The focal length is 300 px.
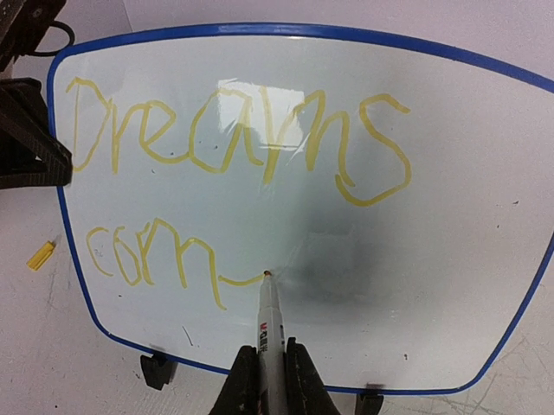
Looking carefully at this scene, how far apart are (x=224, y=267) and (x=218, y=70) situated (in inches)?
3.87

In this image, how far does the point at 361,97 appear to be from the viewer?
112 mm

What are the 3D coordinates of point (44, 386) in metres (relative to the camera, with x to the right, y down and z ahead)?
(-0.219, 0.173, 0.195)

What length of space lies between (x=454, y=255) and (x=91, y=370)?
29.3 cm

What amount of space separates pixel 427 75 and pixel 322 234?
86mm

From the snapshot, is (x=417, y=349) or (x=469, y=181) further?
(x=417, y=349)

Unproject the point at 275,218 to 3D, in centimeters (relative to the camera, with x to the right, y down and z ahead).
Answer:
(0.3, 0.4, 14.0)

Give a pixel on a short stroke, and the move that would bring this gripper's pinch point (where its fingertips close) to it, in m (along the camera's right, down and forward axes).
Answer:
(145,264), offset (-0.077, -0.018, 0.073)

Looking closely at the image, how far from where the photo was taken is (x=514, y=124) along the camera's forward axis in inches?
3.93

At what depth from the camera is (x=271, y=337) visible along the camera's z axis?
0.09 meters

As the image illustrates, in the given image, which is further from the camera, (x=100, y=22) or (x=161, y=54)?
(x=100, y=22)

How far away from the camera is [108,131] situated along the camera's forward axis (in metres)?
0.14

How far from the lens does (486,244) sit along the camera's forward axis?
123 millimetres

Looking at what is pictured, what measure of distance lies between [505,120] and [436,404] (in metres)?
0.21

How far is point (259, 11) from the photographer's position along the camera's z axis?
477 mm

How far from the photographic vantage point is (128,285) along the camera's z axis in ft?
0.58

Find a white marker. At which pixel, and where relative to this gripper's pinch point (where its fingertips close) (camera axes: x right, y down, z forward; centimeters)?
(270, 325), offset (-0.2, -0.9, 0.8)

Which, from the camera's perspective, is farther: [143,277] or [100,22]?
[100,22]

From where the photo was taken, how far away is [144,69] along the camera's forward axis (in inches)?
4.85
